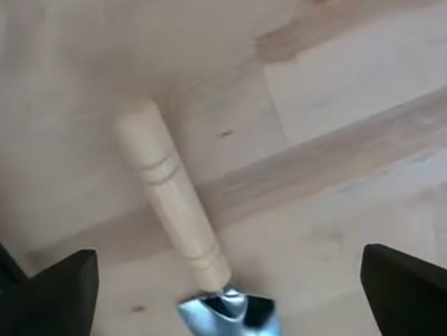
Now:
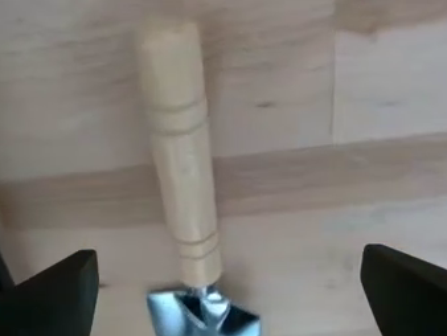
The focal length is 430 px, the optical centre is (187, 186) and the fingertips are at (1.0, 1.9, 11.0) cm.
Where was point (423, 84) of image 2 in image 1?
[346, 82]
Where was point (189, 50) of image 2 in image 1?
[152, 122]
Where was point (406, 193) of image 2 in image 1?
[364, 168]
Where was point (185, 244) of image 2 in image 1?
[194, 259]
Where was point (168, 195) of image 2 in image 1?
[168, 226]
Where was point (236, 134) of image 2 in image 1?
[211, 161]
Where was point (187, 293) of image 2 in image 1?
[208, 296]
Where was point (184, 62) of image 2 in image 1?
[150, 132]
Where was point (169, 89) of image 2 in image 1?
[145, 153]
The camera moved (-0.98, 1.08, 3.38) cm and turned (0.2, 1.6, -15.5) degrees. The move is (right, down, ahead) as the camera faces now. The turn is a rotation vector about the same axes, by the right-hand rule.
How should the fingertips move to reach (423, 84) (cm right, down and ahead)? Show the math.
In image 1: (346, 82)
Lens distortion: small
Without the rotation = (346, 82) rotated by (-0.2, -1.6, 15.5) degrees = (354, 129)
Parallax in x = 354 − 423 = -69 px
Pixels from centre = 354 − 187 = 167 px
Depth = (focal length × move right − pixels from centre × move ahead) ÷ parallax = (430 × (-0.98) − 167 × 3.38) ÷ (-69) = (-421.4 − 564.46) ÷ (-69) = -985.86 ÷ (-69) = 14.3 cm
Right of the camera ≈ 8.0 cm
Down from the camera ≈ -3.5 cm
Offset = (right, down, depth) − fingertips = (8.0, -3.5, 14.3) − (1.0, 1.9, 11.0) = (7.0, -5.4, 3.3) cm
Between the fingers? no
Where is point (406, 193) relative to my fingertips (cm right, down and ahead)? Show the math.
In image 1: (364, 168)
Lens distortion: small
Without the rotation = (364, 168) rotated by (-0.2, -1.6, 15.5) degrees = (348, 216)
Parallax in x = 348 − 406 = -58 px
Pixels from centre = 348 − 187 = 161 px
Depth = (focal length × move right − pixels from centre × move ahead) ÷ parallax = (430 × (-0.98) − 161 × 3.38) ÷ (-58) = (-421.4 − 544.18) ÷ (-58) = -965.58 ÷ (-58) = 16.6 cm
Right of the camera = (x − centre x) × depth ÷ focal length = (406 − 187) × 16.6 ÷ 430 = 8.5 cm
Down from the camera = (y − centre y) × depth ÷ focal length = (193 − 186) × 16.6 ÷ 430 = 0.3 cm
Offset = (right, down, depth) − fingertips = (8.5, 0.3, 16.6) − (1.0, 1.9, 11.0) = (7.5, -1.6, 5.6) cm
Between the fingers? no
